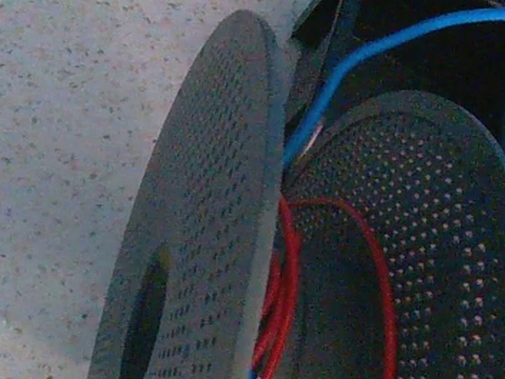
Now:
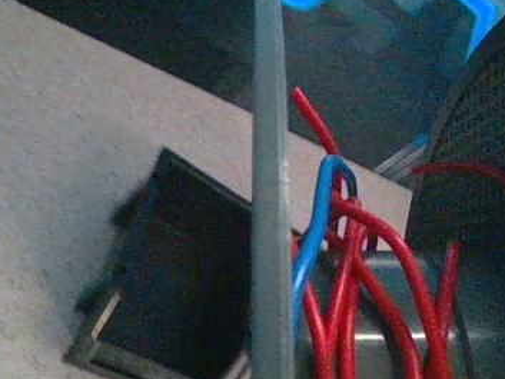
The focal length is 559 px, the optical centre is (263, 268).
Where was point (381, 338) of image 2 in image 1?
moved
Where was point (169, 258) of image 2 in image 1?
[371, 88]
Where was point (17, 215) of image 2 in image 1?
[175, 30]
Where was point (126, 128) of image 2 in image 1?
out of view
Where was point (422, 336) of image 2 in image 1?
moved
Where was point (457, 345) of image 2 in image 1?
moved
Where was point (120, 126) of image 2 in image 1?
out of view
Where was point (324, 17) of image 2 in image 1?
out of view
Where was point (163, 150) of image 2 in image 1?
out of view
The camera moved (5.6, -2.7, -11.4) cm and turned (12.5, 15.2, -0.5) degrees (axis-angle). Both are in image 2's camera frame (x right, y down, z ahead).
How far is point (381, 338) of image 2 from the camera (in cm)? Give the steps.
Same point in image 1: it moved, so can't triangulate
Depth ≈ 11.2 cm
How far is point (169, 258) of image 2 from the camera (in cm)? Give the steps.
Same point in image 1: (371, 88)
Lens distortion: small
Corrected for the turn = (371, 88) rotated by (-12.5, -15.2, 0.5) degrees = (220, 218)
Shift in x = 220 − 169 = 51 px
Pixels from centre = 220 − 263 = -43 px
Depth = (focal length × move right − pixels from centre × move ahead) ÷ shift = (559 × 5.6 − (-43) × (-11.4)) ÷ 51 = (3130.4 − 490.2) ÷ 51 = 2640.2 ÷ 51 = 51.8 cm
